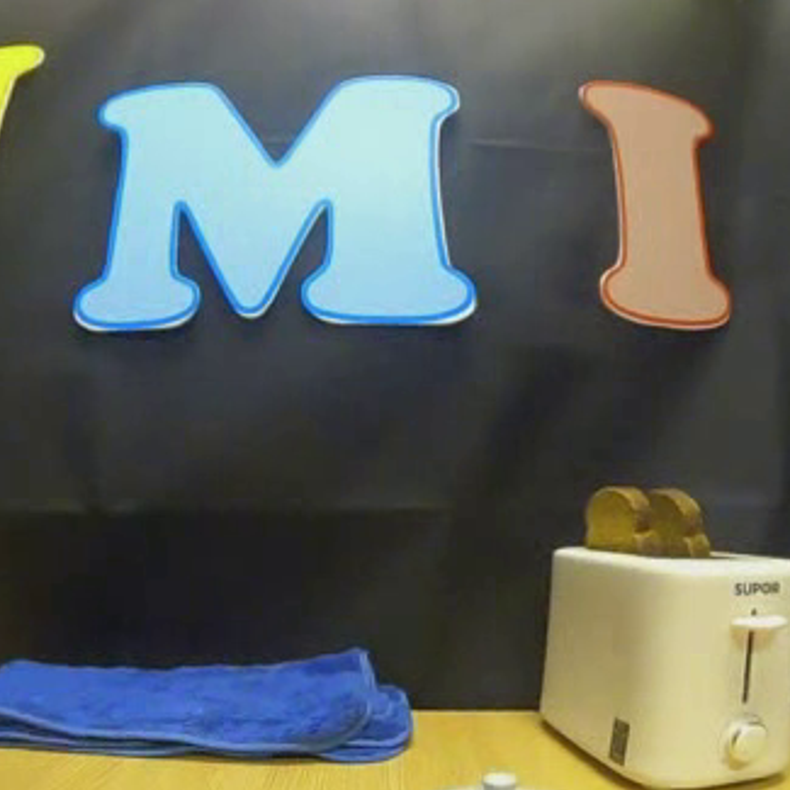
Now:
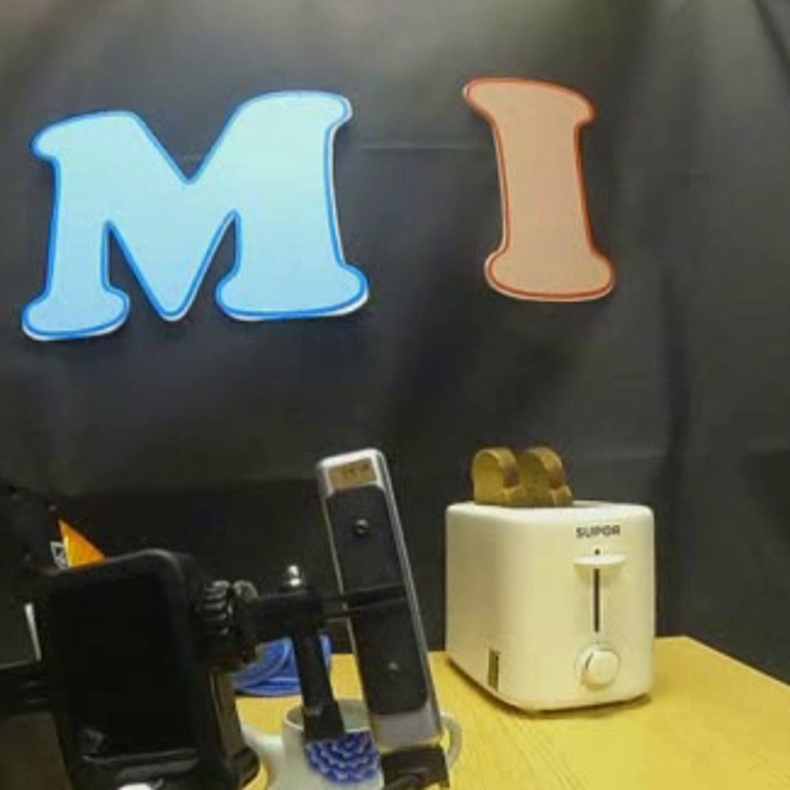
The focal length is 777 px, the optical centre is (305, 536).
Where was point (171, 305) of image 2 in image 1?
[248, 300]
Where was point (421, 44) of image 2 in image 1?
[531, 41]
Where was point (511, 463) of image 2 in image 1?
[643, 504]
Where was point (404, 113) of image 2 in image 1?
[515, 109]
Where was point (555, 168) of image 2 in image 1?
[673, 183]
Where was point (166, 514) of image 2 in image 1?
[225, 541]
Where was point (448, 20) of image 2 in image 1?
[558, 18]
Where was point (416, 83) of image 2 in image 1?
[527, 80]
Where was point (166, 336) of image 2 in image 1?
[240, 335]
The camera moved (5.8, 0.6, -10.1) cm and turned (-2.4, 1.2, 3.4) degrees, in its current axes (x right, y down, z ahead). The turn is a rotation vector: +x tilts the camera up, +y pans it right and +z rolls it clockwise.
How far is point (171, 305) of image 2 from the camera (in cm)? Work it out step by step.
Match in image 1: (248, 300)
Lens distortion: too large to triangulate
Depth by eye ~ 73.5 cm
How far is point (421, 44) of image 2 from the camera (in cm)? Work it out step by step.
Match in image 1: (531, 41)
Lens distortion: too large to triangulate
Depth by eye ~ 73.2 cm
